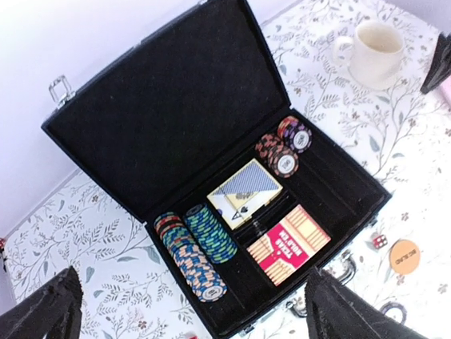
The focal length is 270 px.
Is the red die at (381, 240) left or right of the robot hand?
right
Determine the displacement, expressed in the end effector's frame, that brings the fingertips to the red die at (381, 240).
256 mm right, then 153 mm down, then 154 mm forward
